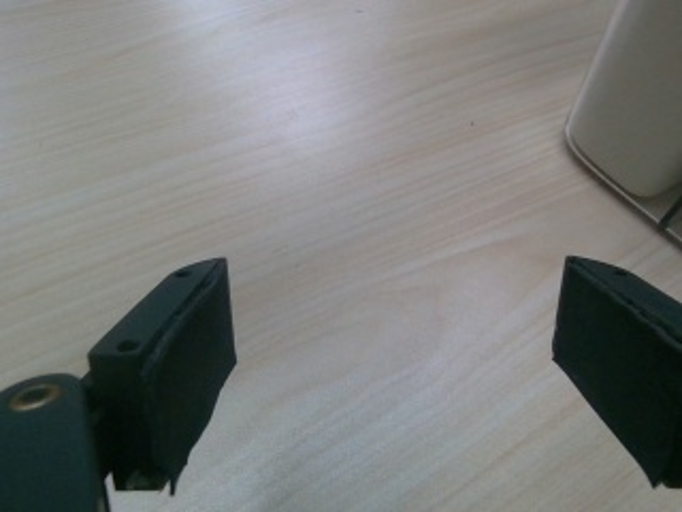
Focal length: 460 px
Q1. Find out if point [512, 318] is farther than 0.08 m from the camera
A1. Yes

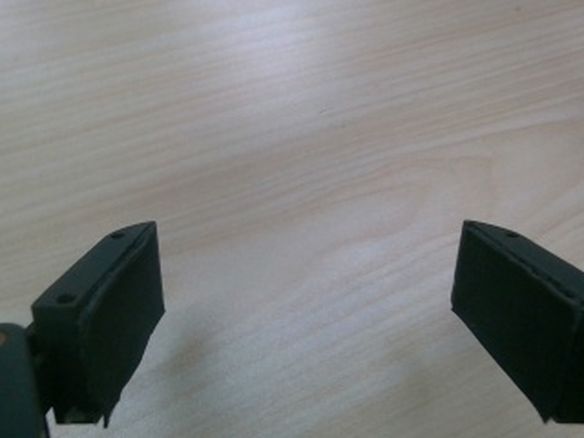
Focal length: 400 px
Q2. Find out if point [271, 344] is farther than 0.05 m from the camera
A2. Yes

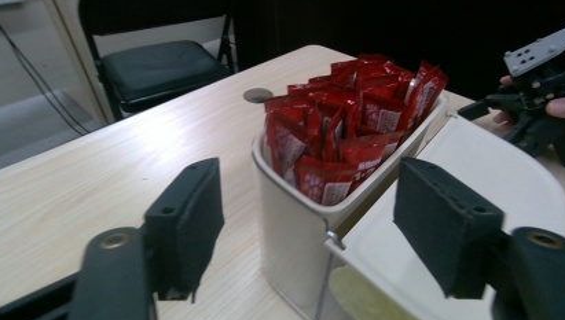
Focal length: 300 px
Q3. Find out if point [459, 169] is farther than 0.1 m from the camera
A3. Yes

